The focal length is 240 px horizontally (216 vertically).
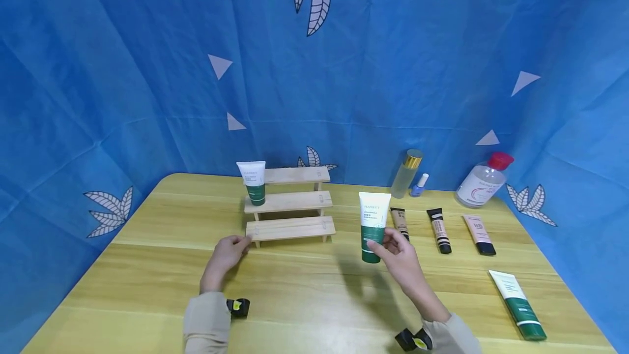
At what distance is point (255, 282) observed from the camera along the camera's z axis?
484 millimetres

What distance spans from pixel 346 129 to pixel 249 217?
35.3 centimetres

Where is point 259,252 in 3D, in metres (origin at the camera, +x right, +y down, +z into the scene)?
(-0.119, 0.188, 0.534)

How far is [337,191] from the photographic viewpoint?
2.583 ft

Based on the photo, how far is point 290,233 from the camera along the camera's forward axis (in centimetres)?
53.9

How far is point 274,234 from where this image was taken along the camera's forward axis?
535 millimetres

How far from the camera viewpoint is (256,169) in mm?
469

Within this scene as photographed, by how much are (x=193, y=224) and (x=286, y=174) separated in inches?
10.76

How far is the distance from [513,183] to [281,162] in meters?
0.64

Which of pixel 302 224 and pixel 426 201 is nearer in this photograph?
pixel 302 224

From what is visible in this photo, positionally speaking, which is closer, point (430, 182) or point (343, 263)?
point (343, 263)

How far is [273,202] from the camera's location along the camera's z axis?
1.818ft

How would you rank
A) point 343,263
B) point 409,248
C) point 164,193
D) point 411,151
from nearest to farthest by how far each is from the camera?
point 409,248
point 343,263
point 411,151
point 164,193

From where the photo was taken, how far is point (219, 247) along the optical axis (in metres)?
0.46

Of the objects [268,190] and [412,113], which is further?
[268,190]

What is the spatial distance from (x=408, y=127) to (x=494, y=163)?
0.23m

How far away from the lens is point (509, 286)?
18.98 inches

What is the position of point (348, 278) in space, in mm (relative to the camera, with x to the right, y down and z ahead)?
(75, 237, 504)

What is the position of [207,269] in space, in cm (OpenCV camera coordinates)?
(-18.7, 18.4, 42.4)

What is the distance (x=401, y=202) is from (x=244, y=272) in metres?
0.45

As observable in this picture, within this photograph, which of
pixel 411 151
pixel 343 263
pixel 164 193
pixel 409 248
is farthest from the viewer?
pixel 164 193

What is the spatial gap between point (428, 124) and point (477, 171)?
0.21 meters

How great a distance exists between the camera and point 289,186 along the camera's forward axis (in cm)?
66.9
